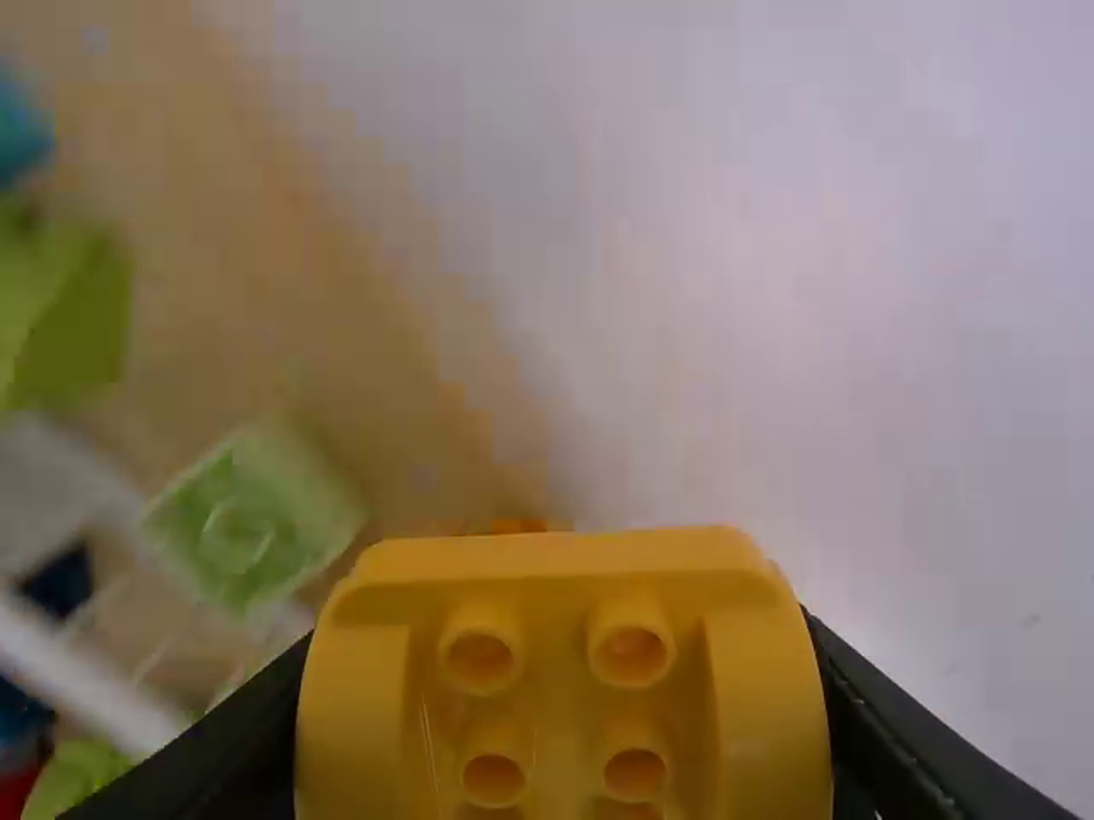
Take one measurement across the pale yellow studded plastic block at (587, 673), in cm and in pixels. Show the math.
Real span: about 5.2 cm
Endpoints: (305, 673), (817, 673)
Span in pixels = 817 - 305 = 512 px
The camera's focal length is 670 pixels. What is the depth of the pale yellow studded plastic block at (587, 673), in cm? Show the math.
Depth = focal length * real span / span in pixels = 670 * 5.2 / 512 = 6.8 cm
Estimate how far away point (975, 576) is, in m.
0.160
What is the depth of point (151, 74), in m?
0.131
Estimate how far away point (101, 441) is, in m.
0.161
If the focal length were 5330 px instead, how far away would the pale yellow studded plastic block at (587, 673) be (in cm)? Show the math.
Depth = focal length * real span / span in pixels = 5330 * 5.2 / 512 = 54.1 cm
